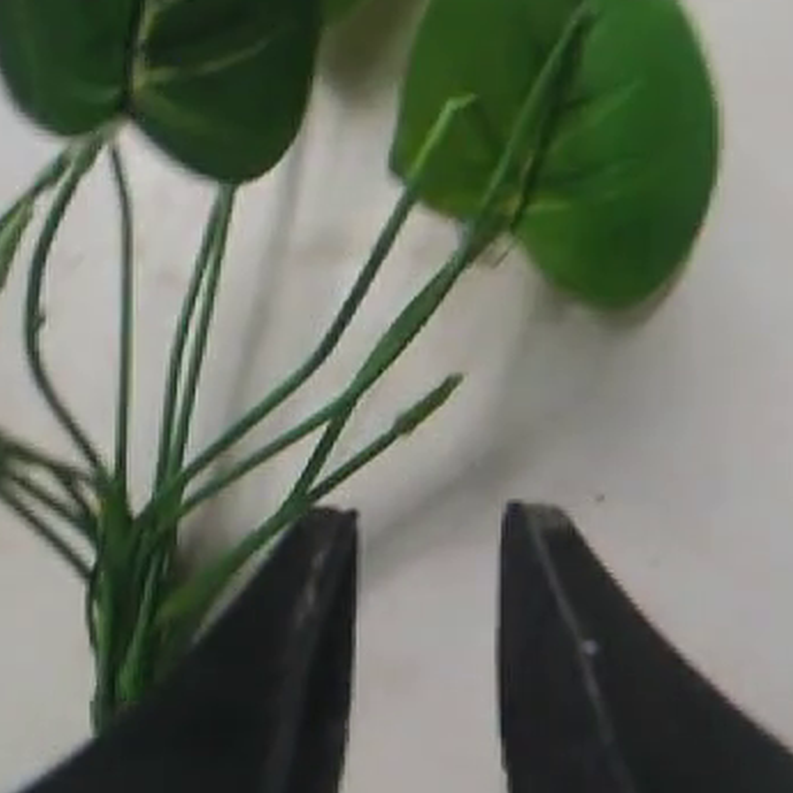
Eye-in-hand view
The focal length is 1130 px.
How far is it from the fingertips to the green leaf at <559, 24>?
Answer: approximately 16.9 cm
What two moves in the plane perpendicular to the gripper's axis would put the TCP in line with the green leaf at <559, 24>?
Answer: 3.1 cm to the right, 3.7 cm up
